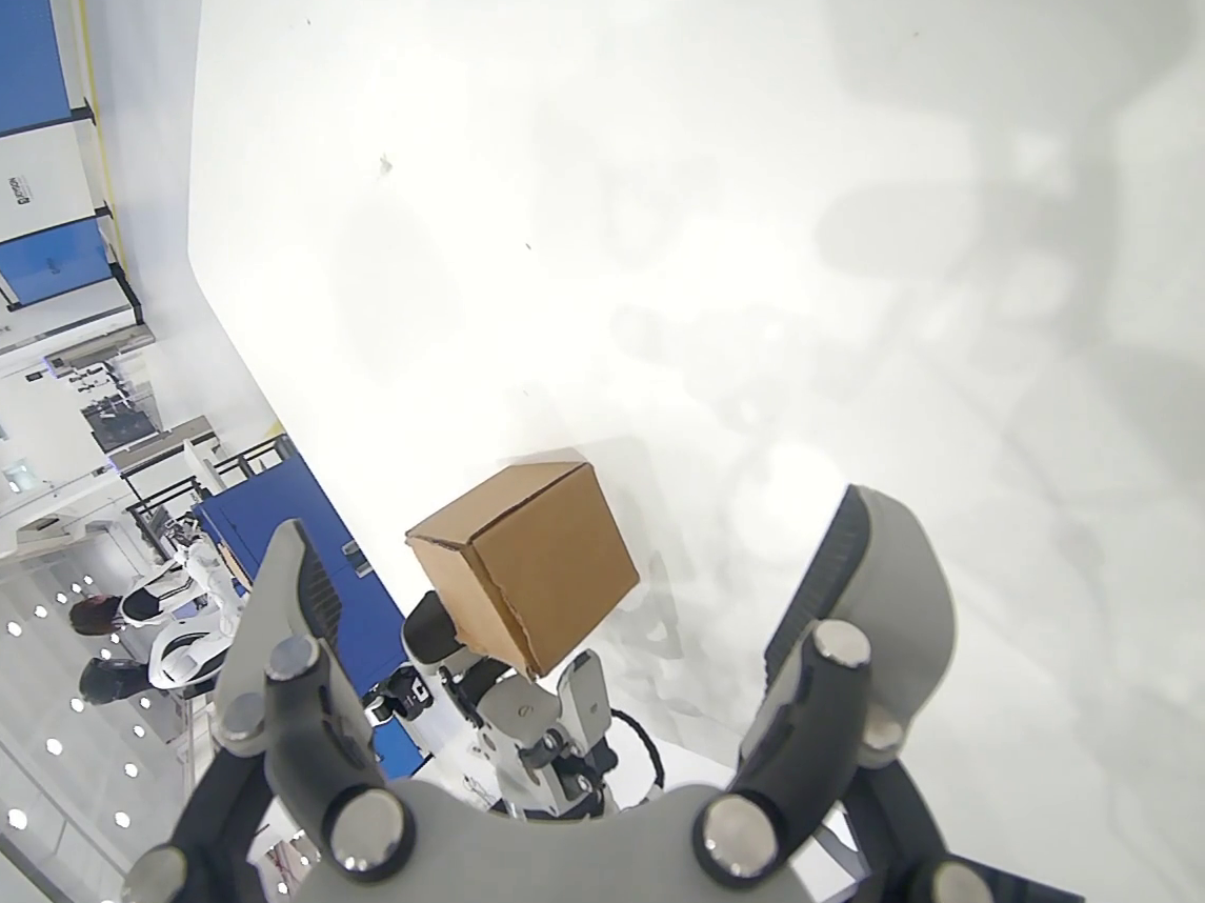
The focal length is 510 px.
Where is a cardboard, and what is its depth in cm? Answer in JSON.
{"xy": [528, 562], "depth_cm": 24.3}
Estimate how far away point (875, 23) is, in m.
0.113
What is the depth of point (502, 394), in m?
0.288
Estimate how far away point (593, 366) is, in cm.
23.0
